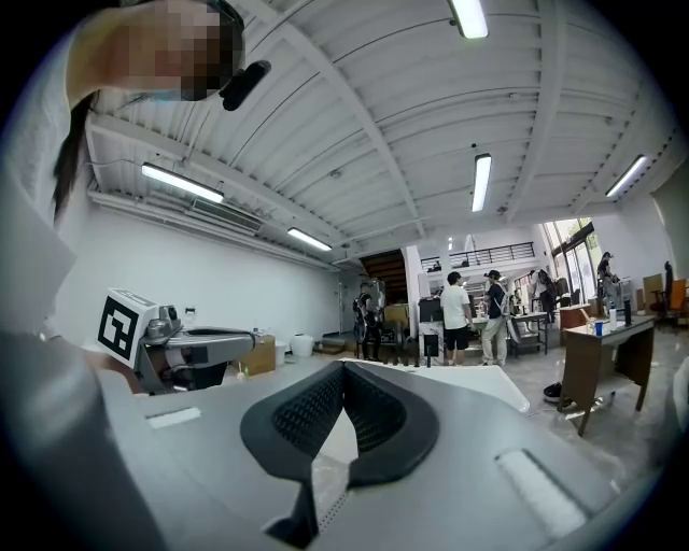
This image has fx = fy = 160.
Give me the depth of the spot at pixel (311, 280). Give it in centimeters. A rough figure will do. 474 centimeters.
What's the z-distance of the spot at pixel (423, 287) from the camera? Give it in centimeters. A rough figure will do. 465 centimeters.
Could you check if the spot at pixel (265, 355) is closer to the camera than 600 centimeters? Yes.
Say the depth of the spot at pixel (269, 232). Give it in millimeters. 3325 millimeters.
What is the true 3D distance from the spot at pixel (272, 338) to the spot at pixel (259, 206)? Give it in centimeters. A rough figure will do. 230 centimeters.
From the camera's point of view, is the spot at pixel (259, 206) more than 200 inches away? No.
